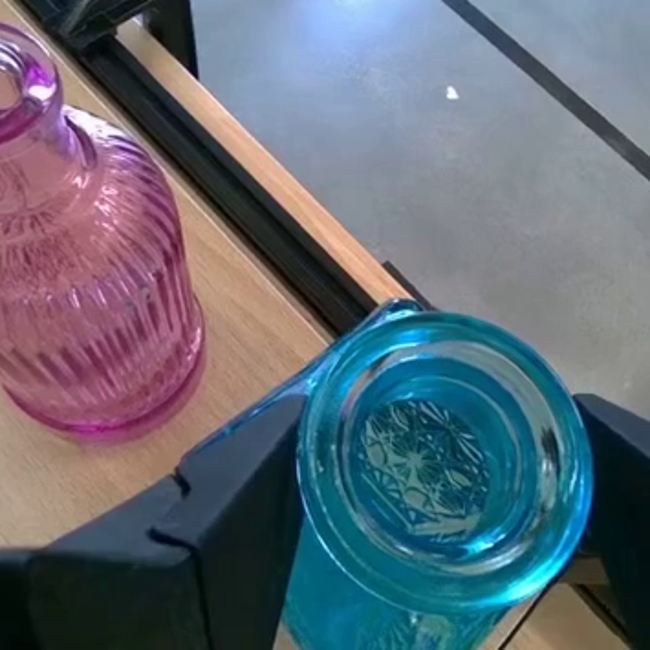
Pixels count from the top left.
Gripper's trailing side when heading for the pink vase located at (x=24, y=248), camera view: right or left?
right
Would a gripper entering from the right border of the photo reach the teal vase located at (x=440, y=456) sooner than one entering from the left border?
yes
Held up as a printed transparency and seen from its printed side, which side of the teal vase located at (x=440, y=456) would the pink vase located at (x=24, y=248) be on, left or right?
left
